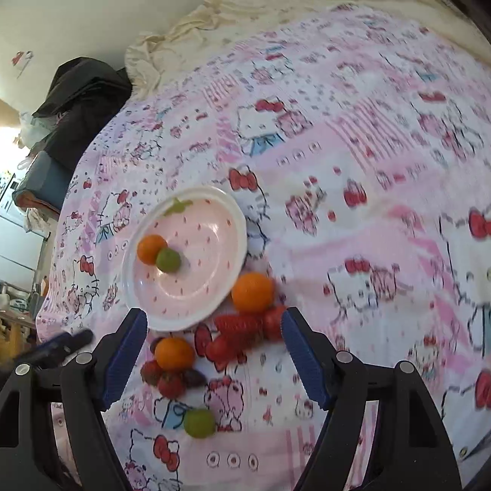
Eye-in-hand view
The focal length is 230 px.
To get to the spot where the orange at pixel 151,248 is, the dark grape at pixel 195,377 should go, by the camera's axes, 6.5 centimeters left, 13.2 centimeters up and 9.3 centimeters forward.
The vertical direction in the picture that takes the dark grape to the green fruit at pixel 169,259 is up.
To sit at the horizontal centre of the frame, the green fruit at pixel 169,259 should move right.
